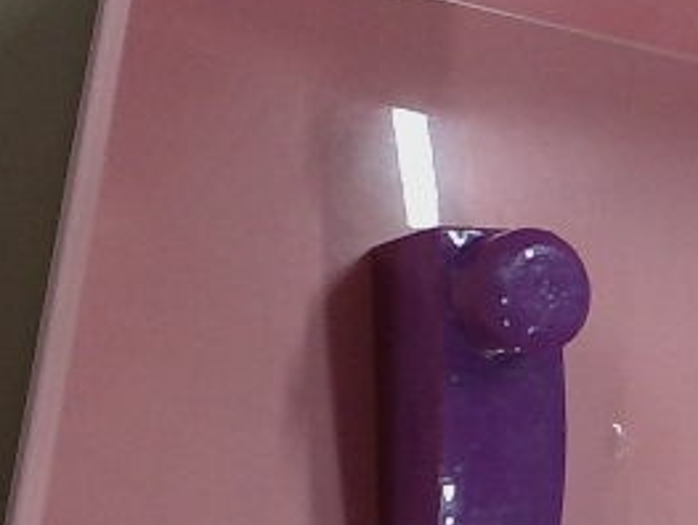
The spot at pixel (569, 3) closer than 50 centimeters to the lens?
yes
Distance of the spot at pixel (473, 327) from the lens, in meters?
I'd say 0.281 meters.
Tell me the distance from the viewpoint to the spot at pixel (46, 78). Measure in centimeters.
Roughly 30.1 centimeters from the viewpoint.
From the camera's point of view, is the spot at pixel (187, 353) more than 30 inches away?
no
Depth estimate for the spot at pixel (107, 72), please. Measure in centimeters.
Estimated at 20.2 centimeters.
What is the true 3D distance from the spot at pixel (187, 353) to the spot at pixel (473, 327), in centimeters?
It comes to 7.0 centimeters.
